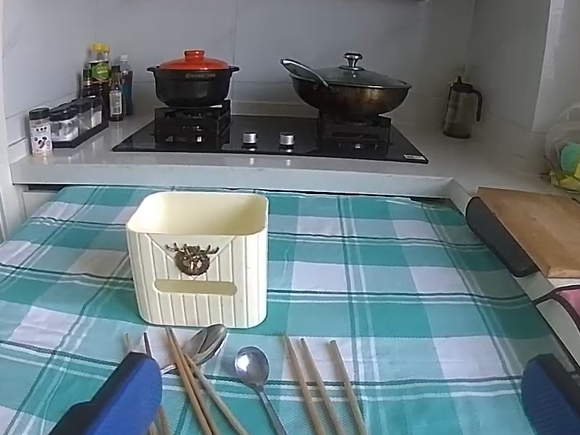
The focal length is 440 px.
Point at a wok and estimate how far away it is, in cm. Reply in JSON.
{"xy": [347, 87], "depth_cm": 99.6}
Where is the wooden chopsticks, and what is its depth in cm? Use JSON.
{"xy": [333, 418], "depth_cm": 39.1}
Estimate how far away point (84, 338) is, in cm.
44.4
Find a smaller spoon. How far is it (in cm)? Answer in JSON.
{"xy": [253, 367], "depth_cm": 42.8}
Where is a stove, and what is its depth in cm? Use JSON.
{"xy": [269, 140], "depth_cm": 106.2}
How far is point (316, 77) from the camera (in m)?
0.948
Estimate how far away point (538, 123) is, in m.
0.984
